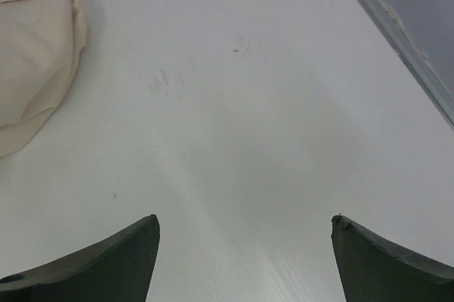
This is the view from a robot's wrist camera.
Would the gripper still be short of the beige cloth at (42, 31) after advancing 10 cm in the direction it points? yes
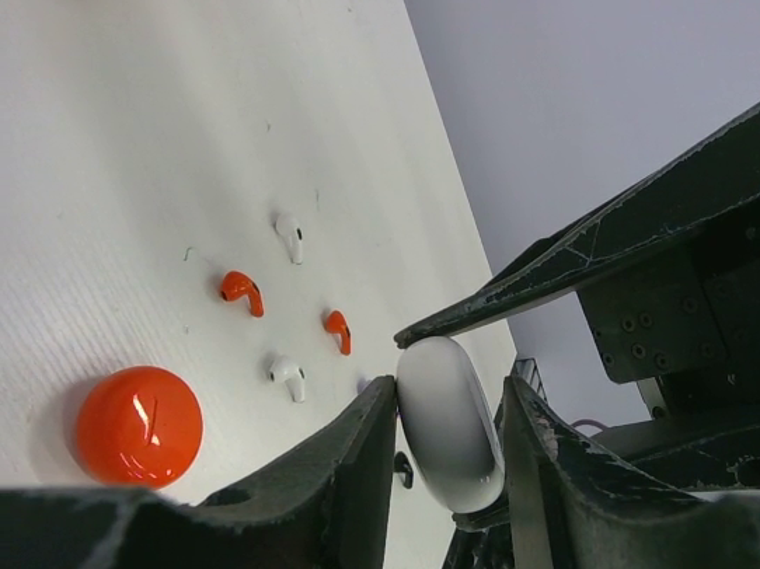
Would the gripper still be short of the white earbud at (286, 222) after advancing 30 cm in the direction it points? no
